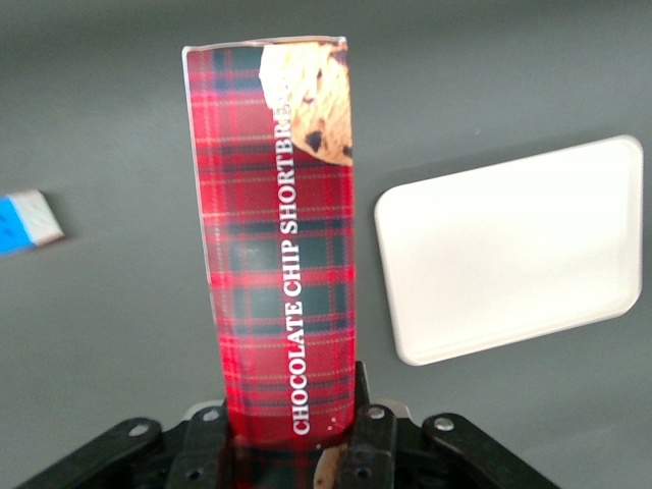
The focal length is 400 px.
The distance from the camera to point <336, 145> is ninety-eight millimetres.
The distance from the camera to point <50, 261> is four hundred eighty-nine millimetres.
The distance from the camera to point <604, 227> is five hundred seventy-one millimetres.
The distance from the camera to point <192, 203> is four hundred ninety-six millimetres.
The distance from the camera to point <527, 451> is six hundred fifty-nine millimetres.
